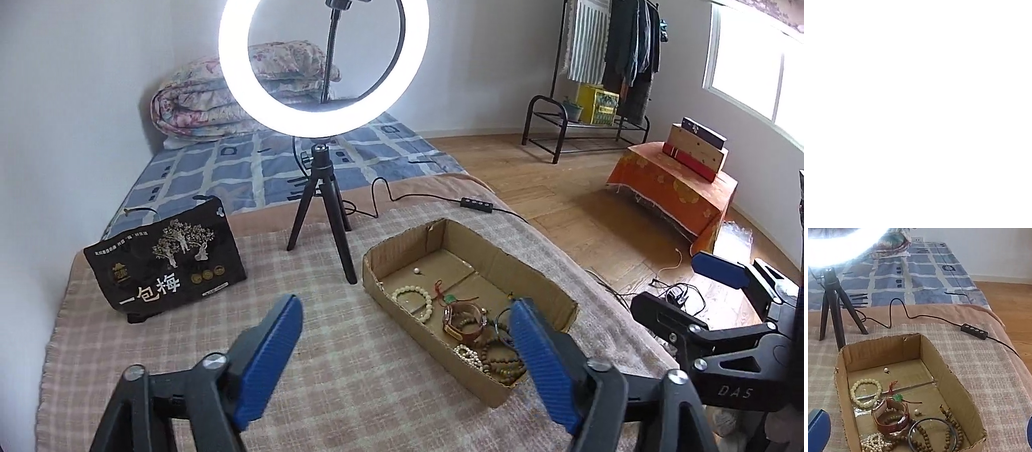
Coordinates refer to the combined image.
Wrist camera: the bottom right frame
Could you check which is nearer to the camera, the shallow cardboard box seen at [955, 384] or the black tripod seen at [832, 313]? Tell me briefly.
The shallow cardboard box, by the look of it.

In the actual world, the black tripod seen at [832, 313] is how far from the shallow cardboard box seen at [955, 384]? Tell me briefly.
Around 10.9 inches, point to point.

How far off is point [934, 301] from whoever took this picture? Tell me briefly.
Approximately 30.1 inches.

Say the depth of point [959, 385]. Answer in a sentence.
The depth is 13.9 inches.

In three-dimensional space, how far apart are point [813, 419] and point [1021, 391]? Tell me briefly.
Around 15.8 inches.

